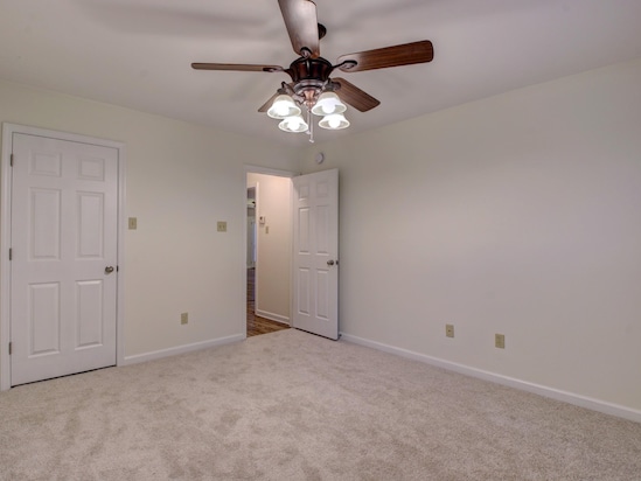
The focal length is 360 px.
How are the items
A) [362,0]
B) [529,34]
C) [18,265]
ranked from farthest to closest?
[18,265] → [529,34] → [362,0]

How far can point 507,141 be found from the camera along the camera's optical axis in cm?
302

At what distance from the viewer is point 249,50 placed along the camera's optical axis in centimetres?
225

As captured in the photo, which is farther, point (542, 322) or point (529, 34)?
point (542, 322)

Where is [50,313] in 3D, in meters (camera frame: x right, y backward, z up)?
(-2.24, -2.85, -0.61)

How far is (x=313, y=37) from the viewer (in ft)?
5.28

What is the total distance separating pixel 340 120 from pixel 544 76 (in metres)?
1.61

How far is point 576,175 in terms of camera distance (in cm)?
271

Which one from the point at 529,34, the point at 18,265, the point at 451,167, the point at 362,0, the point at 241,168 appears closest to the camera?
the point at 362,0

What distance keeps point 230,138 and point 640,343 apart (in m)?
3.90

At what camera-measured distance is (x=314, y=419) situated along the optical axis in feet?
7.67

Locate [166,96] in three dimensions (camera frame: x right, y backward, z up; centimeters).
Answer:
(-130, -294, 121)

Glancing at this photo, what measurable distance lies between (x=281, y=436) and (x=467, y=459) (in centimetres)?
103

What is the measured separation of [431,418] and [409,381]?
627 millimetres

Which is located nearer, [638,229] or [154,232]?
[638,229]

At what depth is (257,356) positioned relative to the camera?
11.6ft

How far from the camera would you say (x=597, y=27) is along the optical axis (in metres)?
2.11

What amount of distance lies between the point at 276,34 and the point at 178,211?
2.13 meters

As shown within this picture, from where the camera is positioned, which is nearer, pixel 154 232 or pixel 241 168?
pixel 154 232

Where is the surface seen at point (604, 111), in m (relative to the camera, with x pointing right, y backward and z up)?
(1.95, -2.61, 0.89)

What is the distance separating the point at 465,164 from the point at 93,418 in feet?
11.3

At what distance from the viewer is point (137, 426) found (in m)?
2.17

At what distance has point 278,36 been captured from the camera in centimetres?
210
